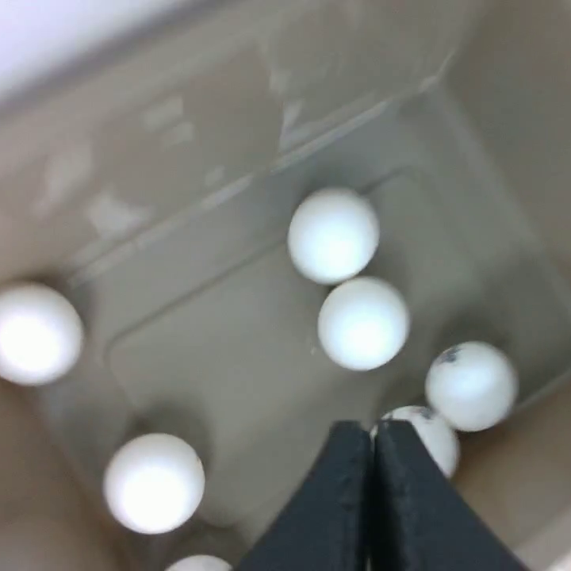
width of the table tennis ball seen at (335,223) in scene ... 4.1 cm
